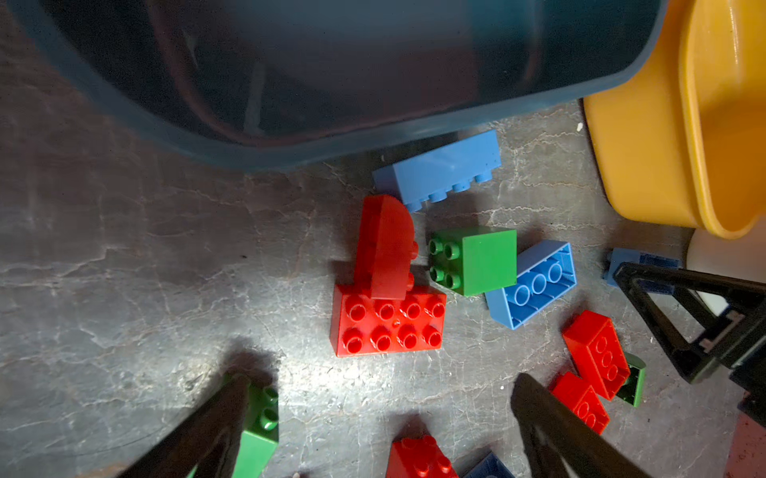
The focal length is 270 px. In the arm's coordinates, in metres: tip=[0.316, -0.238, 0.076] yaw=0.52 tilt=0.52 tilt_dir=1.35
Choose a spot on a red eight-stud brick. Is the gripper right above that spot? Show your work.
Red eight-stud brick: pixel (387, 324)
Spot straight below the gripper: (343, 334)
Error right in the image ≈ 0.025 m
Error up in the image ≈ 0.001 m
Image right, in the arm's axes = (cos(yaw), sin(yaw)) = (cos(0.52), sin(0.52)) = (0.868, 0.497)
Image up, in the arm's axes = (-sin(yaw), cos(yaw)) = (-0.497, 0.868)
Move = error right × image right + error up × image up = 0.025 × (0.868, 0.497) + 0.001 × (-0.497, 0.868) = (0.021, 0.013) m
Goal = tip + move = (0.316, -0.238) + (0.021, 0.013) = (0.337, -0.225) m
Length of the move = √(0.021² + 0.013²) = 0.025 m
Lined up (within 0.02 m)? 0.025 ≥ 0.02, so no
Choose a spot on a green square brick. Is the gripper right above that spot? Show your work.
Green square brick: pixel (474, 261)
Spot straight below the gripper: (343, 334)
Error right in the image ≈ 0.072 m
Error up in the image ≈ 0.034 m
Image right, in the arm's axes = (cos(yaw), sin(yaw)) = (cos(0.52), sin(0.52)) = (0.868, 0.497)
Image up, in the arm's axes = (-sin(yaw), cos(yaw)) = (-0.497, 0.868)
Move = error right × image right + error up × image up = 0.072 × (0.868, 0.497) + 0.034 × (-0.497, 0.868) = (0.046, 0.065) m
Goal = tip + move = (0.316, -0.238) + (0.046, 0.065) = (0.362, -0.173) m
Length of the move = √(0.046² + 0.065²) = 0.080 m
Lined up (within 0.02 m)? 0.080 ≥ 0.02, so no
